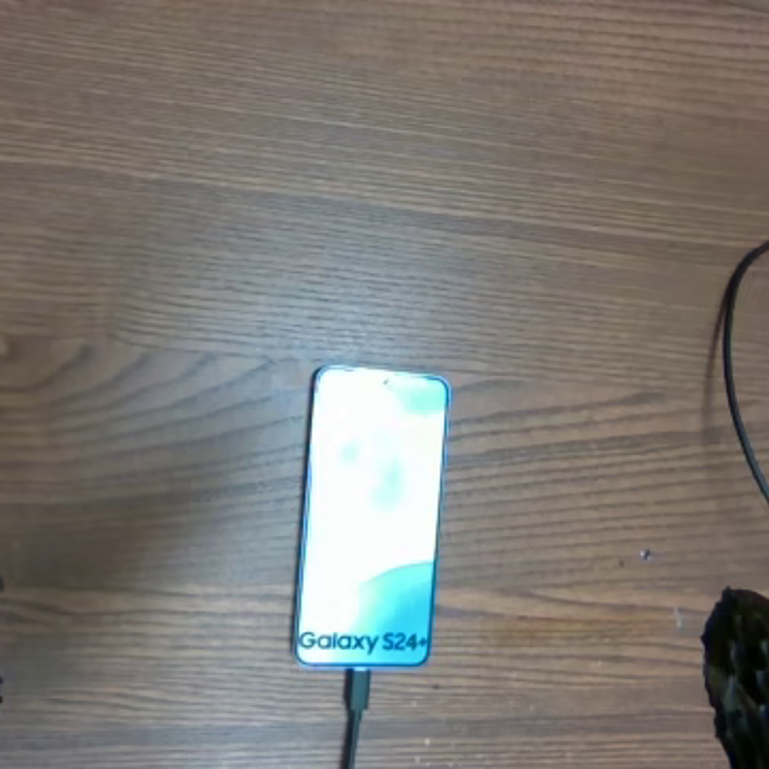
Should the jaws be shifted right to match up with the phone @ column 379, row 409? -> yes
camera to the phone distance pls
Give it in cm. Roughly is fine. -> 37 cm
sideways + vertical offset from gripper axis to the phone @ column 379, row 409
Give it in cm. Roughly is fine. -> right 3 cm / down 10 cm
